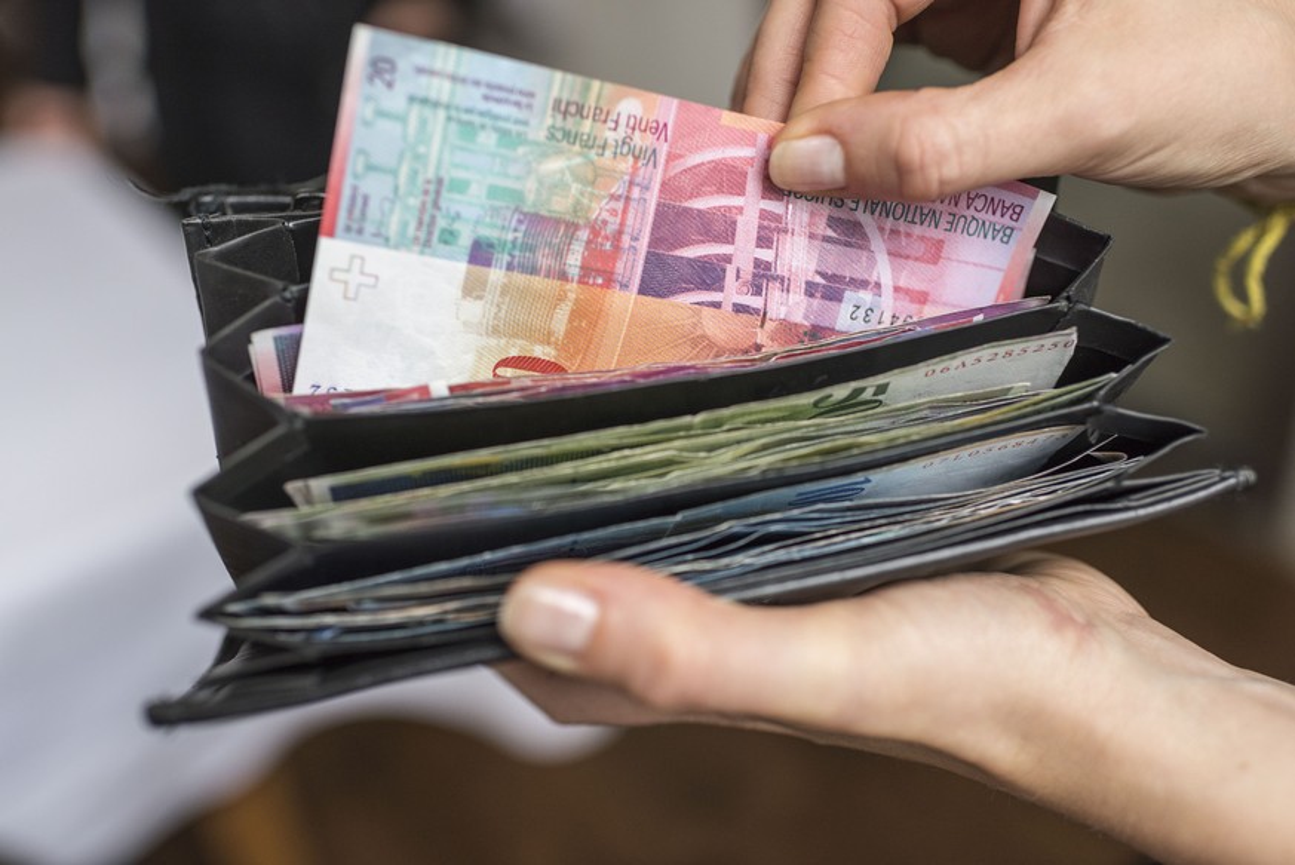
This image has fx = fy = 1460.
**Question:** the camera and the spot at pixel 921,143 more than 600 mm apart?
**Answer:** no

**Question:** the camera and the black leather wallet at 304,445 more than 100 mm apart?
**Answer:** yes

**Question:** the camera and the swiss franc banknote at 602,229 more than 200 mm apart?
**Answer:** yes

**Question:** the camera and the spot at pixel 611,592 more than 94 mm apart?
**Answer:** yes

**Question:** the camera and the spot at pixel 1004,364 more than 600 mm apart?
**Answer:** no

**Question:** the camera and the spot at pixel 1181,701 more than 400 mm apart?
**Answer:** no

